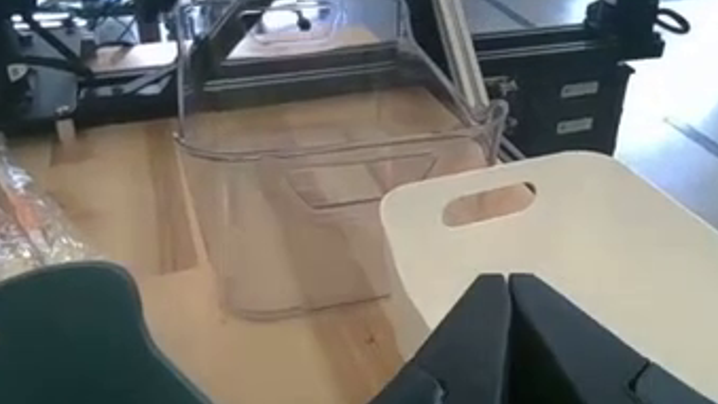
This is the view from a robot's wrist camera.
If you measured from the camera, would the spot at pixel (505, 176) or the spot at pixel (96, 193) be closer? the spot at pixel (505, 176)
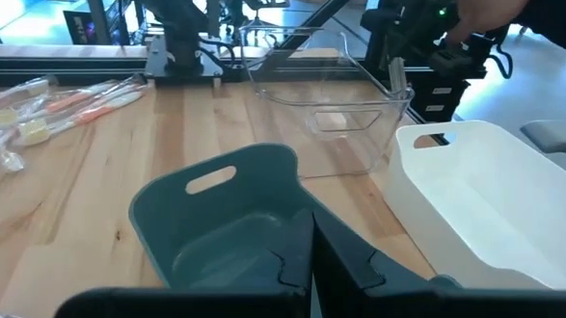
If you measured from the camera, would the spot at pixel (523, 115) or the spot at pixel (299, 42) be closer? the spot at pixel (299, 42)
